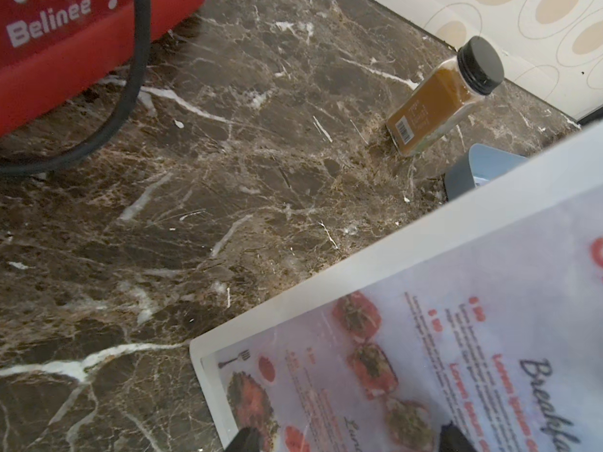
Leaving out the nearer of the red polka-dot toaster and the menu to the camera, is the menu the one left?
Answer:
No.
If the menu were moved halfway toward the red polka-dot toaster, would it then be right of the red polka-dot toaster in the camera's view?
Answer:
Yes.
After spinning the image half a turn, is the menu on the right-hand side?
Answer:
No.
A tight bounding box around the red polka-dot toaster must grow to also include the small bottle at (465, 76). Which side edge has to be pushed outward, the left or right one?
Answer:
Right.
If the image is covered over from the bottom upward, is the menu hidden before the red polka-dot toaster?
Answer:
Yes.
